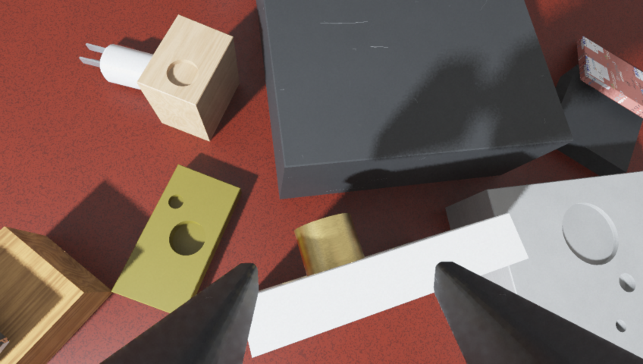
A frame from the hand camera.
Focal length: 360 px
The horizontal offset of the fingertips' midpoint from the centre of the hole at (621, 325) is 21 centimetres.
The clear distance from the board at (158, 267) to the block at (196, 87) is 3 centimetres.
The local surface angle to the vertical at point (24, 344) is 90°.
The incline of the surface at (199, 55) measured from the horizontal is 0°.
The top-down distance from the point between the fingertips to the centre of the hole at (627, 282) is 22 centimetres.
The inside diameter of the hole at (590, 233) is 4 centimetres.
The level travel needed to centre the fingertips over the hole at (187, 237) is 9 centimetres.
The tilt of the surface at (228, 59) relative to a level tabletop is 90°.
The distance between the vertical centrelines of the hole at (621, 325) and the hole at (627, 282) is 3 centimetres.
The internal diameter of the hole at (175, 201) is 1 centimetre.
